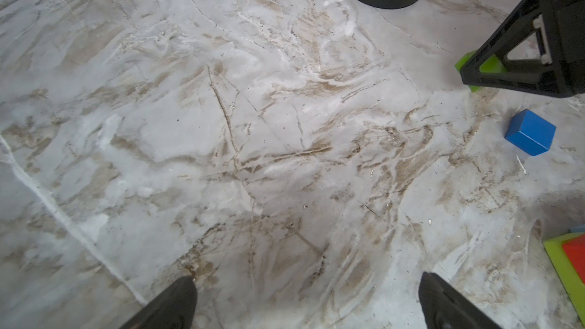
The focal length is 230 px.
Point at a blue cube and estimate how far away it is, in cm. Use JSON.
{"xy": [532, 131], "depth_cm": 20.8}
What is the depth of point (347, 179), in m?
0.194
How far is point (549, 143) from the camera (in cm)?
20.6
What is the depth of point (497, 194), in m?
0.201
